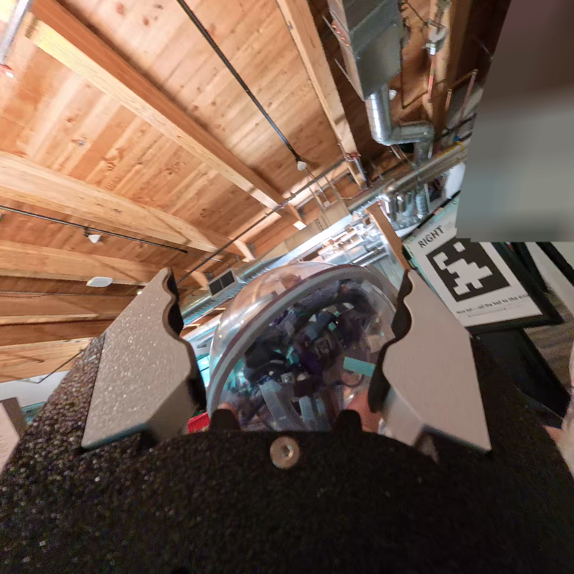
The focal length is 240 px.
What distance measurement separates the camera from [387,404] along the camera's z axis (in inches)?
2.69

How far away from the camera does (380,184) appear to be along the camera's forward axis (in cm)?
358.6

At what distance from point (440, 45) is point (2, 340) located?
702.1 cm

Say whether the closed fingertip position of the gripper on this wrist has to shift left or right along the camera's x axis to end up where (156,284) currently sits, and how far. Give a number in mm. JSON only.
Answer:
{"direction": "left", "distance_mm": 59}

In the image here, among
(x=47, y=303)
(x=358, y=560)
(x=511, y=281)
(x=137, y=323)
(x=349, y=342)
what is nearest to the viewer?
(x=358, y=560)

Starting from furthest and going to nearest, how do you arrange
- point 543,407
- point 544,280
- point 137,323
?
point 543,407
point 544,280
point 137,323

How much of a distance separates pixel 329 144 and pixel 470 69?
1923 mm

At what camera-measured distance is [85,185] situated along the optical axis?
2.483 m

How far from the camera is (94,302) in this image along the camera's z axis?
175.41 inches

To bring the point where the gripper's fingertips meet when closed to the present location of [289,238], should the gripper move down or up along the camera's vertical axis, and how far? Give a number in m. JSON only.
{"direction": "up", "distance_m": 0.826}

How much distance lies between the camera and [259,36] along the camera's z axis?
1980mm

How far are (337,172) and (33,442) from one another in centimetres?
453.2

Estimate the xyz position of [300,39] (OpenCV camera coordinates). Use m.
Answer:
(0.101, -1.829, 1.782)

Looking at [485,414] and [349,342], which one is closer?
[485,414]

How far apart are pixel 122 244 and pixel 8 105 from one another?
6.521 ft

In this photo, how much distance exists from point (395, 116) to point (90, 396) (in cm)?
439.1

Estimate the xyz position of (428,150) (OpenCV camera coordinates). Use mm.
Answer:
(1804, -1743, 3069)

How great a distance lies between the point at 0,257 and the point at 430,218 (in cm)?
408.3

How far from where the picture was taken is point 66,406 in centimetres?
6.2

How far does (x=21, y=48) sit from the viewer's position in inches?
61.06

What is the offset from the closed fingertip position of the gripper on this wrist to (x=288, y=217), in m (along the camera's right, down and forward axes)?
(0.022, -1.137, 3.821)

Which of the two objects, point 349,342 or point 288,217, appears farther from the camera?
point 288,217

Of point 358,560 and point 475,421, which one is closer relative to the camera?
point 358,560

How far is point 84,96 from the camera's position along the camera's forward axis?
1882 mm

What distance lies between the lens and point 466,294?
2.002ft

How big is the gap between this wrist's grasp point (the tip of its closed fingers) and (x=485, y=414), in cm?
11.4

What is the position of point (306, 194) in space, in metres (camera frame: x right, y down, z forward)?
(0.352, -1.637, 4.260)
